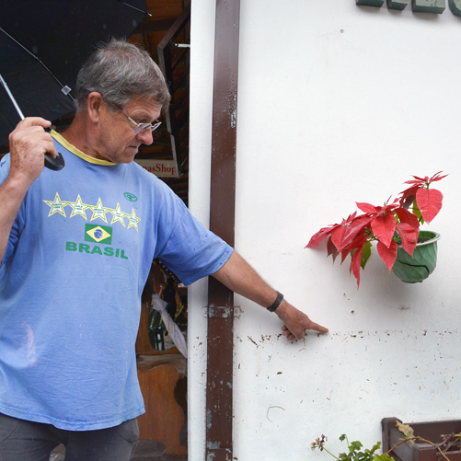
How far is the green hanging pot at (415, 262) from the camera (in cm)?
195.1
